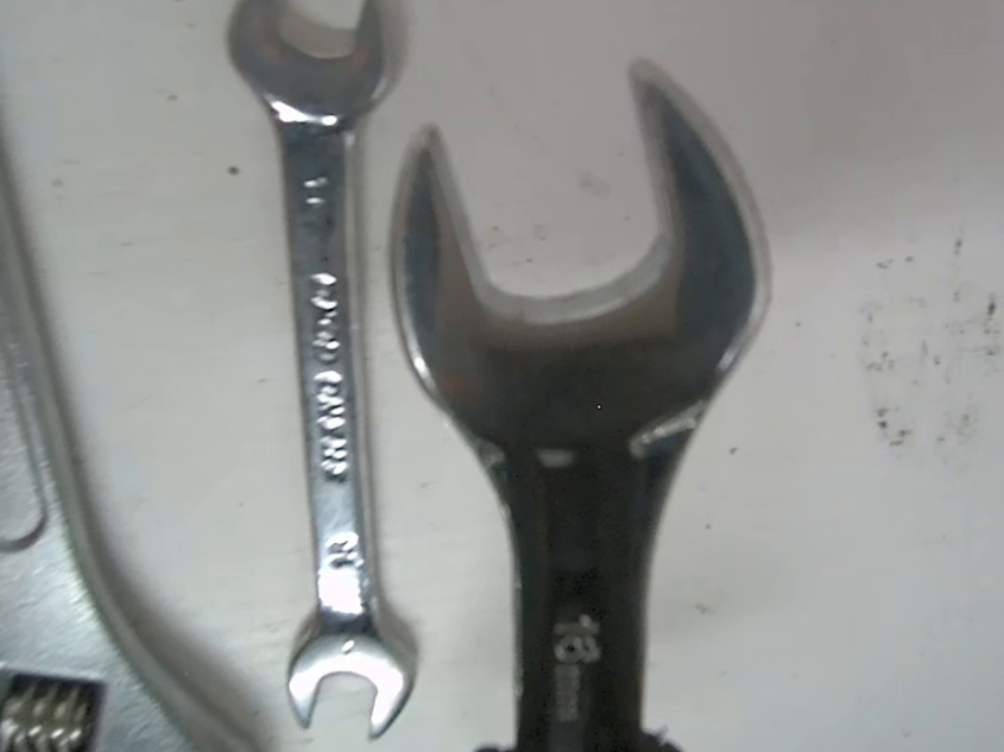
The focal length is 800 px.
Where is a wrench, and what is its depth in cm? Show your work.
Pixel: (319, 93)
Opposite edges: (308, 53), (371, 736)
Apparent span = sqrt((371 - 308)^2 + (736 - 53)^2) = 686 px
Actual span ≈ 13.9 cm
Depth = focal length * actual span / apparent span = 800 * 13.9 / 686 = 16.2 cm
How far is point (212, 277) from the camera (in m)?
0.16
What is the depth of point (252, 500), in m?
0.17
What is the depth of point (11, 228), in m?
0.15
